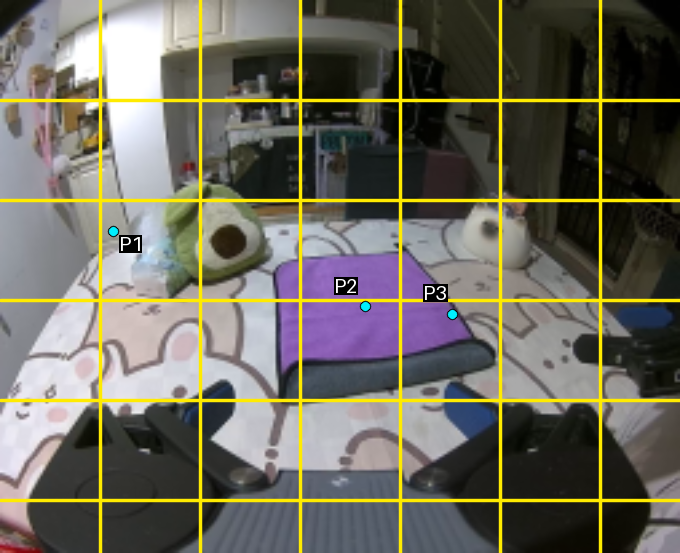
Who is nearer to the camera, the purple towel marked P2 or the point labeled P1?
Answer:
purple towel marked P2
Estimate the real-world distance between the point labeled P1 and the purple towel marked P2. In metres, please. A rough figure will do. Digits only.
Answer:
2.39
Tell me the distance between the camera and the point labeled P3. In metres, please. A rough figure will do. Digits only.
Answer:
0.50
